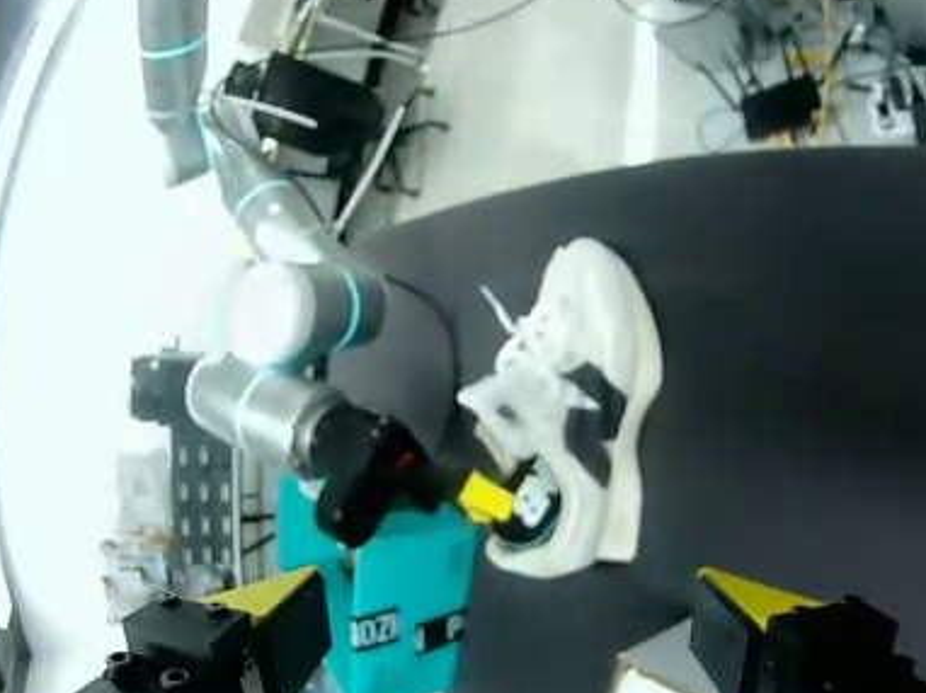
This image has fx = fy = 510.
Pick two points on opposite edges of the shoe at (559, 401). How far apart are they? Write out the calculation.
Real span ≈ 27.7 cm
Endpoints: (559, 248), (559, 575)
Span in the image = 575 - 248 = 327 px
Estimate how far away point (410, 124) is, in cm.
247.0
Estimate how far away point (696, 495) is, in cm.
38.1
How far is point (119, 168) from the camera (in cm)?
219.3
